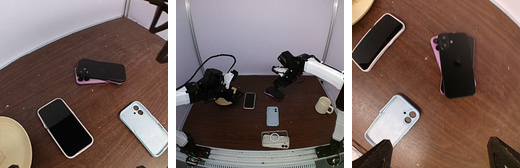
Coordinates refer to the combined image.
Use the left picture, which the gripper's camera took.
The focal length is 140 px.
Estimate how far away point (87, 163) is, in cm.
29.2
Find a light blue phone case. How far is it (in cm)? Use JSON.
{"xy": [145, 128], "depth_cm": 32.6}
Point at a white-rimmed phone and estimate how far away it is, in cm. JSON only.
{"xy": [65, 128], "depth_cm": 32.6}
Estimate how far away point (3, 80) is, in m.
0.431
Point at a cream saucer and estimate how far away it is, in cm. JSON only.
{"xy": [10, 145], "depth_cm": 31.1}
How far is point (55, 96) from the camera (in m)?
0.388
